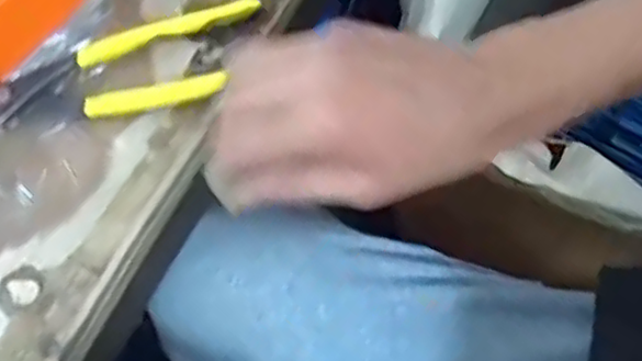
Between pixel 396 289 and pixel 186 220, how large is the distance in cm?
12.9

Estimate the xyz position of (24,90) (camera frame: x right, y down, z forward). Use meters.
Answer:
(-0.170, -0.052, 0.441)

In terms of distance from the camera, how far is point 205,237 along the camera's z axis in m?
0.43

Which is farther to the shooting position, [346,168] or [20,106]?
[20,106]

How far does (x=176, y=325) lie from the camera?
45.5 centimetres

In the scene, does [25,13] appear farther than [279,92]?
Yes

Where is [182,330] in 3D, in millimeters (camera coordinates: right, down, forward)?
(-82, 89, 456)

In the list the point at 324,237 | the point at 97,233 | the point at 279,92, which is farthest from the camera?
the point at 324,237

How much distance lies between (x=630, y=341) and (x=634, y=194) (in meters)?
0.09

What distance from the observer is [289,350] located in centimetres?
43.8

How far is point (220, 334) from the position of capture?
0.45 metres

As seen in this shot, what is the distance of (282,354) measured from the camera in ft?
1.44

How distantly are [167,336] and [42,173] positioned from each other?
0.401ft

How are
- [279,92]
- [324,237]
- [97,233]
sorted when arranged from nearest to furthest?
[279,92], [97,233], [324,237]

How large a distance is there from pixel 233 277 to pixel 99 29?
0.563 ft

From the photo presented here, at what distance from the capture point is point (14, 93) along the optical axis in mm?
439

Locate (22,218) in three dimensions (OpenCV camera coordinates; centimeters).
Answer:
(-16.3, 2.1, 42.3)

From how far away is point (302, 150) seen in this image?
1.020ft

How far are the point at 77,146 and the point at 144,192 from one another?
5.3 centimetres

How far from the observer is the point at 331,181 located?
1.054ft

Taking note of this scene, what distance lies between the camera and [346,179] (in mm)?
320

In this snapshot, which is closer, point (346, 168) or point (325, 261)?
point (346, 168)

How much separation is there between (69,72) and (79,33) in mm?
31
